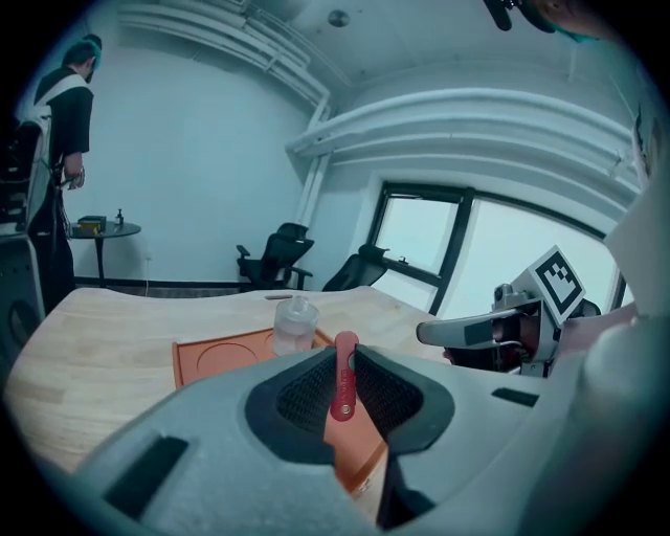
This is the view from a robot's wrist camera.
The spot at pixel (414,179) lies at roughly 4.6 ft from the camera.
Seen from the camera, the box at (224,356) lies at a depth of 0.6 ft.
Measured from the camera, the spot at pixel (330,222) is 6.0 ft away.
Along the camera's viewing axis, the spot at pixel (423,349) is 1.5 ft out.
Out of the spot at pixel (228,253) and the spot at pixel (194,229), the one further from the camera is the spot at pixel (228,253).
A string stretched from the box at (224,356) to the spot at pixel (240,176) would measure 6.6 ft.
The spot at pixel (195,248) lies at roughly 4.6 ft from the camera.
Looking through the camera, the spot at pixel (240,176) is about 4.9 ft away.
